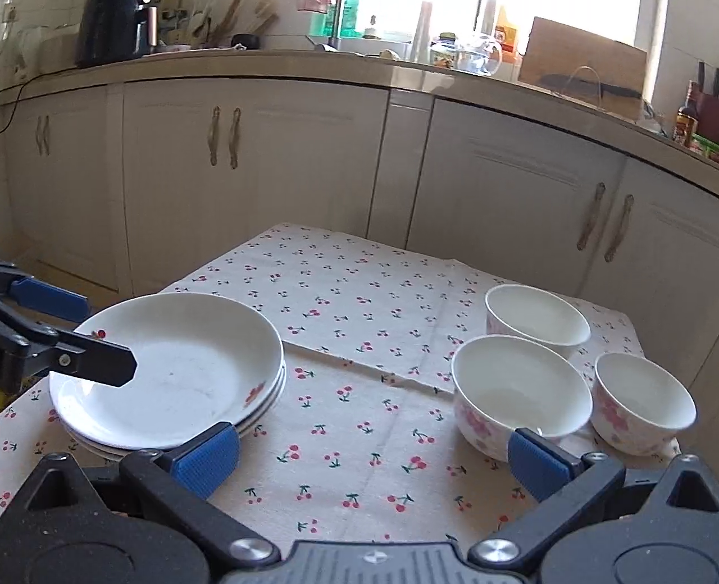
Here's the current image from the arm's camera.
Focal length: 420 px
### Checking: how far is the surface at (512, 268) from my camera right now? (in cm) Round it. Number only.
82

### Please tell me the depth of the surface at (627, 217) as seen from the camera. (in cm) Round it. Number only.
68

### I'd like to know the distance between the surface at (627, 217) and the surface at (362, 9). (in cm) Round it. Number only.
107

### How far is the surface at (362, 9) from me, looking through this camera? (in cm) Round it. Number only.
118

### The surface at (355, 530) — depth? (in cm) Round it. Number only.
22

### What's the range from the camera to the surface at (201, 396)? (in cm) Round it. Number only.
29

